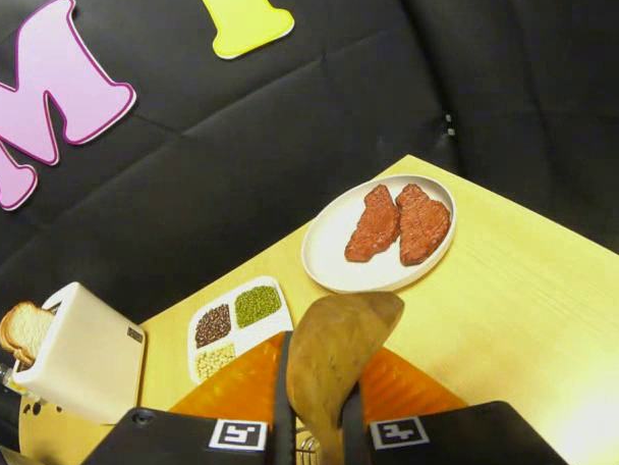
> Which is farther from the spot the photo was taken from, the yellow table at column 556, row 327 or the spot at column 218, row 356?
The spot at column 218, row 356.
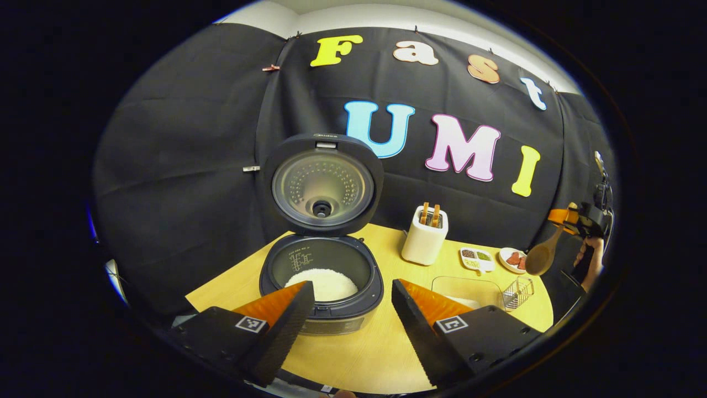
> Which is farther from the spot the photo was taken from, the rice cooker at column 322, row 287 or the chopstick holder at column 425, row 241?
The chopstick holder.
